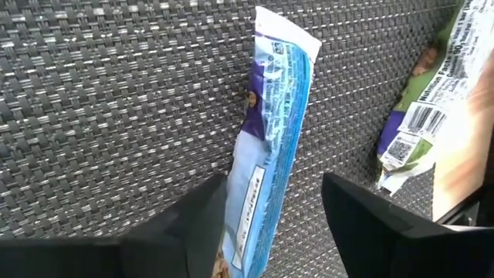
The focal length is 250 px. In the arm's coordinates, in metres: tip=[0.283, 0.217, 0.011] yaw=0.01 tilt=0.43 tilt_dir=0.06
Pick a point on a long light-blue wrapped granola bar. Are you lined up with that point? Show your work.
Long light-blue wrapped granola bar: pixel (271, 147)
Spot straight below the gripper: (250, 160)
Gap right in the picture ≈ -0.004 m
Gap up in the picture ≈ 0.018 m
Picture right, in the arm's axes = (cos(yaw), sin(yaw)) = (cos(0.01), sin(0.01)) = (1.000, 0.010)
Picture up, in the arm's axes = (-sin(yaw), cos(yaw)) = (-0.010, 1.000)
Move = gap right × picture right + gap up × picture up = -0.004 × (1.000, 0.010) + 0.018 × (-0.010, 1.000) = (-0.004, 0.018) m
Target = tip + move = (0.283, 0.217) + (-0.004, 0.018) = (0.279, 0.235) m
Length of the move = √((-0.004)² + 0.018²) = 0.018 m
Lined up (within 0.02 m)? 0.018 < 0.02, so yes
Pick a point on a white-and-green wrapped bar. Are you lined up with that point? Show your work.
White-and-green wrapped bar: pixel (436, 101)
Spot straight below the gripper: (250, 160)
Gap right in the picture ≈ 0.109 m
Gap up in the picture ≈ 0.027 m
Picture right, in the arm's axes = (cos(yaw), sin(yaw)) = (cos(0.01), sin(0.01)) = (1.000, 0.010)
Picture up, in the arm's axes = (-sin(yaw), cos(yaw)) = (-0.010, 1.000)
Move = gap right × picture right + gap up × picture up = 0.109 × (1.000, 0.010) + 0.027 × (-0.010, 1.000) = (0.109, 0.028) m
Target = tip + move = (0.283, 0.217) + (0.109, 0.028) = (0.392, 0.245) m
Length of the move = √(0.109² + 0.028²) = 0.113 m
Lined up (within 0.02 m)? 0.113 ≥ 0.02, so no
